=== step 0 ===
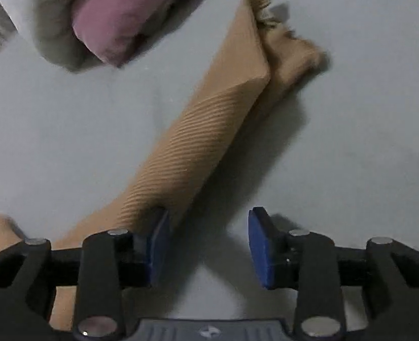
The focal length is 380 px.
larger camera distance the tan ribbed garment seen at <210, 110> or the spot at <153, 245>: The tan ribbed garment seen at <210, 110>
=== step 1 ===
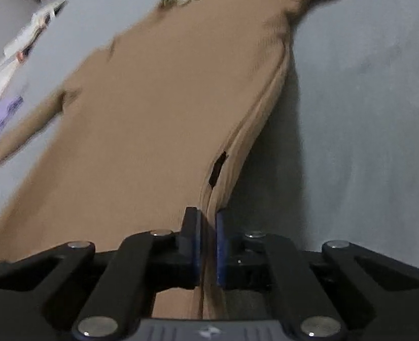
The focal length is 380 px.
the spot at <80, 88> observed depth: 527mm
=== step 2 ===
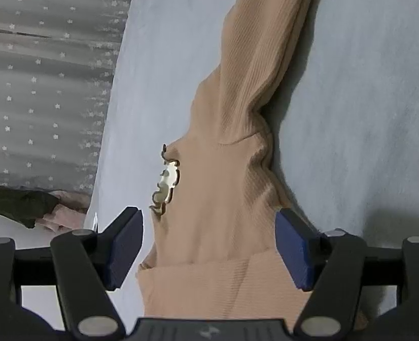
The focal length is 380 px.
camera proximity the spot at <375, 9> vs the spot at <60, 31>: The spot at <375, 9>
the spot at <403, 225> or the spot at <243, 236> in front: The spot at <403, 225>
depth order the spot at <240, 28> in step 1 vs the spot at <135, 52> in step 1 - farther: The spot at <135, 52> in step 1
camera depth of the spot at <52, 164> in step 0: 347mm
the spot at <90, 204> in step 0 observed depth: 268mm
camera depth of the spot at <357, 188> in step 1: 206mm
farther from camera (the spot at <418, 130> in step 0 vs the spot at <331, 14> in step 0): The spot at <331, 14> in step 0
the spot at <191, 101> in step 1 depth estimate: 338mm
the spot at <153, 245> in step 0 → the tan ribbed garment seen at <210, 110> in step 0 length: 72mm
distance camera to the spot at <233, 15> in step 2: 300mm
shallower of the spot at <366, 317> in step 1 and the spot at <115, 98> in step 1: The spot at <366, 317> in step 1
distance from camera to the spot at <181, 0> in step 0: 355mm
